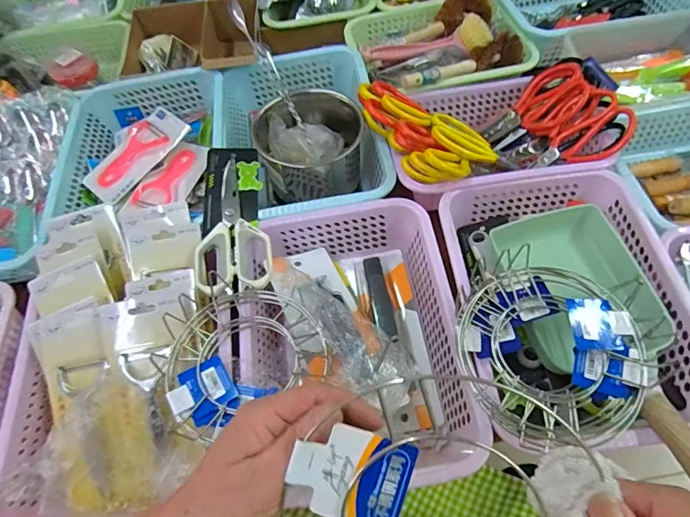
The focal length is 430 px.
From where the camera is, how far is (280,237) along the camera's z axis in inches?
23.27

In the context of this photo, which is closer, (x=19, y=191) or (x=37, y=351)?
(x=37, y=351)

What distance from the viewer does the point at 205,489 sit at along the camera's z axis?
0.228 metres

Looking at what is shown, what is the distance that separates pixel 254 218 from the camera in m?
0.587

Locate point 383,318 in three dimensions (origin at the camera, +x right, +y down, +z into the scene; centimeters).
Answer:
(5.1, 8.1, 57.8)

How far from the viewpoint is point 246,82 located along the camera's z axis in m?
0.782

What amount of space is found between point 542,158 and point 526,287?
0.262 m

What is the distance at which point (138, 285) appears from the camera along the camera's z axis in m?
0.537

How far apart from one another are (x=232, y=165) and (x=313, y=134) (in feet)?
0.426

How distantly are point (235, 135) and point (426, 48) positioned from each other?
37.4cm

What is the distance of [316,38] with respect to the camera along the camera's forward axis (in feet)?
2.846

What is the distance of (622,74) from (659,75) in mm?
72

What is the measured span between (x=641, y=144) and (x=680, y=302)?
31.1 cm

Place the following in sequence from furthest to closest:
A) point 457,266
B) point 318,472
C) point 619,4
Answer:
point 619,4 → point 457,266 → point 318,472

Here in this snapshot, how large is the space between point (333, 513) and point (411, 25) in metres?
0.862

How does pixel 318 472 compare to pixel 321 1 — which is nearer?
pixel 318 472

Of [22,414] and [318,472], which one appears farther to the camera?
[22,414]

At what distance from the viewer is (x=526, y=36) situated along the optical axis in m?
0.752

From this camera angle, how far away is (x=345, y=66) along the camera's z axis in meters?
0.789

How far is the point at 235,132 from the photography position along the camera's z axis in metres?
0.705

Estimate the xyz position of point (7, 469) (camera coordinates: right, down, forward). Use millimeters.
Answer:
(-340, 213, 440)

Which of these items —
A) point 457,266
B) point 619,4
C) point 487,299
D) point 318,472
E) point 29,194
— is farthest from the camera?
point 619,4

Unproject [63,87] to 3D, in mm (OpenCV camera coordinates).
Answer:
(-491, -298, 768)
